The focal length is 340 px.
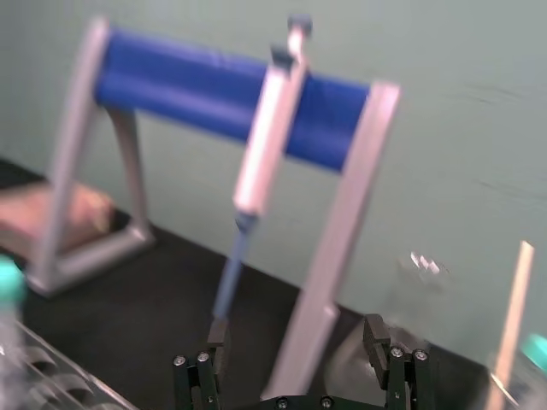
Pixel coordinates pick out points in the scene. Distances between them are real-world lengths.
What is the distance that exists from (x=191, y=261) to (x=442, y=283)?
32.2 centimetres

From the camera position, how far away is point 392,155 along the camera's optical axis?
593 mm

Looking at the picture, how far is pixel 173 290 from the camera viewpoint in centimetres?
39.9

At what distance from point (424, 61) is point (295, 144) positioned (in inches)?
15.60

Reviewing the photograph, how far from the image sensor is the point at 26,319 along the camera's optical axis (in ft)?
1.052

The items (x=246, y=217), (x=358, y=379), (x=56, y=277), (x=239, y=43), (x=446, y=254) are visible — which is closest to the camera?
(x=246, y=217)

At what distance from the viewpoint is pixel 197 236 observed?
0.862m

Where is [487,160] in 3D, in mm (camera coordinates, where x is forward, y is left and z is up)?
(536, -338, 81)

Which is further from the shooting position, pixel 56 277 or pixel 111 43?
pixel 56 277

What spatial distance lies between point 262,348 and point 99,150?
2.649ft

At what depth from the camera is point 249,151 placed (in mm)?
245

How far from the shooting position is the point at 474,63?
508 mm

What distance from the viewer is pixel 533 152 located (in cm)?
50.9

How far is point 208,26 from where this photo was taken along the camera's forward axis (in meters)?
0.680

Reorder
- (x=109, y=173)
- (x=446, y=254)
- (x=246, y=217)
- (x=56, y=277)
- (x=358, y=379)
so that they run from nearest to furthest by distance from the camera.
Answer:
1. (x=246, y=217)
2. (x=358, y=379)
3. (x=56, y=277)
4. (x=446, y=254)
5. (x=109, y=173)

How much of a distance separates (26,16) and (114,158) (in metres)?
0.436

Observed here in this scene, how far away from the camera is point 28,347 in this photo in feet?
0.760

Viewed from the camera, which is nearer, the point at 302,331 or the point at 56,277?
the point at 302,331

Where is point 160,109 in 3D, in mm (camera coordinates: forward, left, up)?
(303, 105, 91)

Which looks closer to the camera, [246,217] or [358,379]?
[246,217]

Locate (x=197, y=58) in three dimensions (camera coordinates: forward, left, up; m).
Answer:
(0.288, 0.068, 0.131)

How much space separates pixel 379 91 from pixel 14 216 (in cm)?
41.3

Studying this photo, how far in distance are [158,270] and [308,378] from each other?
0.228 metres
